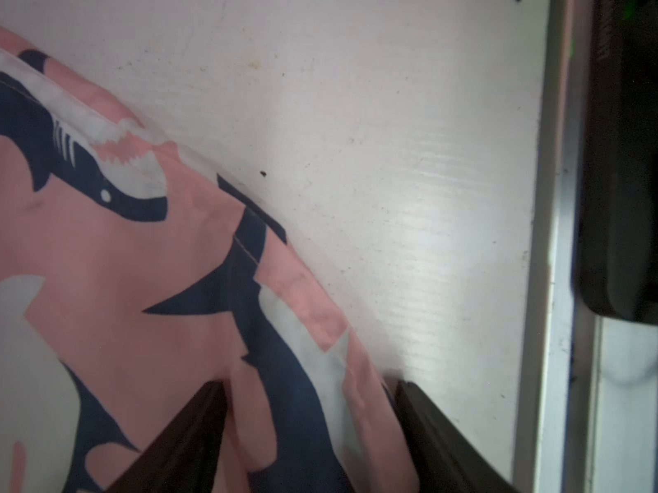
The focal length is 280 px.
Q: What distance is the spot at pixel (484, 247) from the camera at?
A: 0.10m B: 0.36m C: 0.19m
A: A: 0.10m
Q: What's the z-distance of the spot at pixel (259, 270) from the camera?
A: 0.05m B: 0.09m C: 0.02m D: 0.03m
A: B: 0.09m
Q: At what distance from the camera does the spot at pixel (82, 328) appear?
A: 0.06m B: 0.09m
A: B: 0.09m
